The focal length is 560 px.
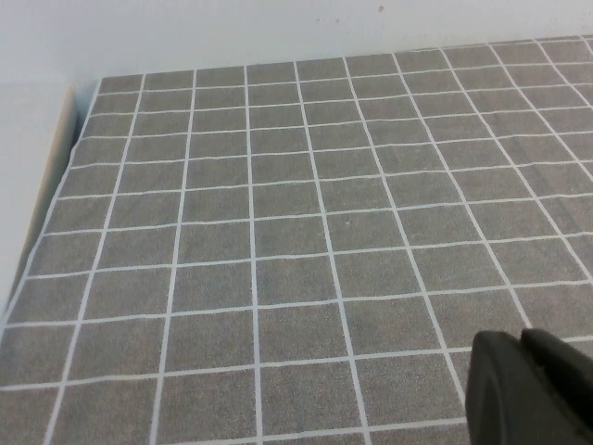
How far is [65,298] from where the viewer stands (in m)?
0.332

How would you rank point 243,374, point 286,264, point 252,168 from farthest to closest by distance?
1. point 252,168
2. point 286,264
3. point 243,374

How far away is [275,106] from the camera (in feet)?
1.631

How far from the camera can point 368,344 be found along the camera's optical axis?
299 millimetres

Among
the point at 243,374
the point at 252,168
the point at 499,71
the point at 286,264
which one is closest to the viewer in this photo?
the point at 243,374

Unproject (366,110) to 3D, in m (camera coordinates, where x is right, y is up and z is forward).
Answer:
(0.064, 0.103, 0.487)

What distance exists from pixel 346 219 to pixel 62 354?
0.191 metres

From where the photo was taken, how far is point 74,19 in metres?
0.512

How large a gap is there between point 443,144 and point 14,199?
32.3 cm

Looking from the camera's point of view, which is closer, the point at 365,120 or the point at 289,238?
the point at 289,238

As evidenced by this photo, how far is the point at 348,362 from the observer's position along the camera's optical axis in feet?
0.958

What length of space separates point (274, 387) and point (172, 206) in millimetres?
167

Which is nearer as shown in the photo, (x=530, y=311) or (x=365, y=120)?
(x=530, y=311)

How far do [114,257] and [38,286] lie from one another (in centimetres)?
4.6

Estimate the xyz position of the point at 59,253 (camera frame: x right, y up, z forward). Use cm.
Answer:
(-14.9, -1.5, 36.1)

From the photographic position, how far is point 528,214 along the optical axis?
1.227 ft

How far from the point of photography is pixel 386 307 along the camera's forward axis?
318mm

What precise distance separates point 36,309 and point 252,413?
14.6 cm

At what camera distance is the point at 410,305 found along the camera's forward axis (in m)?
0.318

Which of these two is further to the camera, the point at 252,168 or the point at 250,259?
the point at 252,168

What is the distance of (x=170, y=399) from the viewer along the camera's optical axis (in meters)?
0.279

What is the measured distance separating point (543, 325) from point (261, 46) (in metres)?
0.379

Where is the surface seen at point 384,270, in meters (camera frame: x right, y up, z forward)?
(0.055, -0.025, 0.340)
